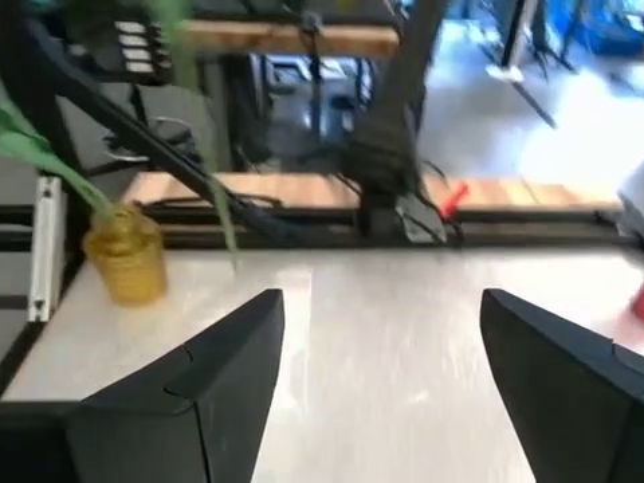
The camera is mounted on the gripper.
**Question:** what is distance of the spot at x=370, y=154 to the camera
I need it in m. Format: JSON
**Answer:** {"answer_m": 0.473}

**Question:** distance from camera to the spot at x=501, y=310? I need it in m. Format: JSON
**Answer:** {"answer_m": 0.093}

**Question:** i need the depth for the spot at x=197, y=348
I need it in m. Format: JSON
**Answer:** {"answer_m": 0.073}

**Question:** Is the separation between the spot at x=309, y=324 and the camera under 0.3 m? Format: JSON
**Answer:** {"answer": false}

**Question:** Camera distance of the spot at x=144, y=250? I need it in m. Format: JSON
**Answer:** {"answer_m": 0.451}

**Question:** camera to the spot at x=526, y=158 distance pls
I need it in m. Format: JSON
**Answer:** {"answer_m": 2.541}

**Question:** If I'm looking through this camera, how far away is the spot at x=153, y=62? I need it in m. Format: JSON
**Answer:** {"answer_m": 1.547}

**Question:** how far between the spot at x=526, y=158 and the spot at x=309, y=324
I need it in m. Format: JSON
**Answer:** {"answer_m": 2.491}

